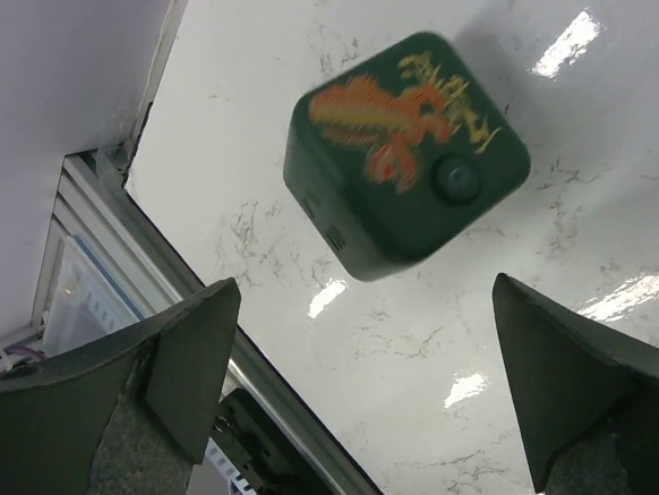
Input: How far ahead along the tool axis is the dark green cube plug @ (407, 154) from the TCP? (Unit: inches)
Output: 0.5 inches
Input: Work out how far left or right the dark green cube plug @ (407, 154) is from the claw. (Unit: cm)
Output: right 1.2 centimetres
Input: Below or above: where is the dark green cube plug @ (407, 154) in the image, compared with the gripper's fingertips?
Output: above
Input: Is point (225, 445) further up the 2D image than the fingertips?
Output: no
